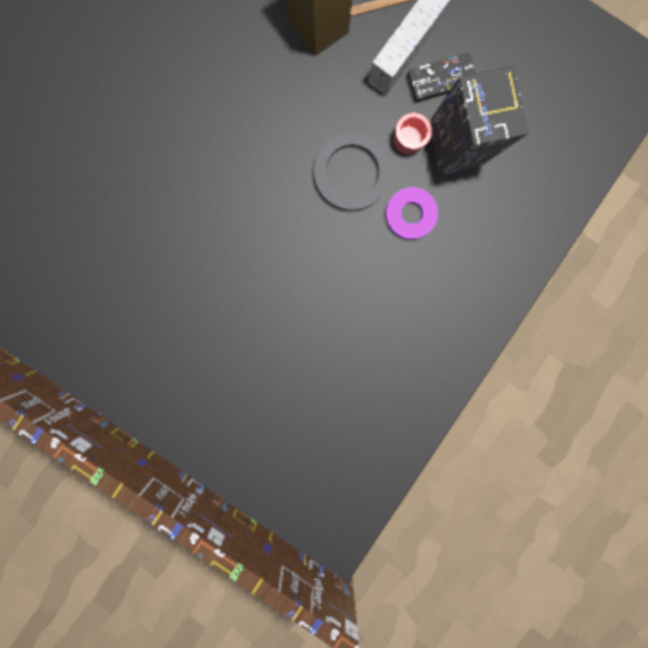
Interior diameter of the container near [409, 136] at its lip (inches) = 1.5
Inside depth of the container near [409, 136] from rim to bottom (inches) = 2.2
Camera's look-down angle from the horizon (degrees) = 86
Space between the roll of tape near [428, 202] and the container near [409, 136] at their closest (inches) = 2.0
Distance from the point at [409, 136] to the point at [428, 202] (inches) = 3.9
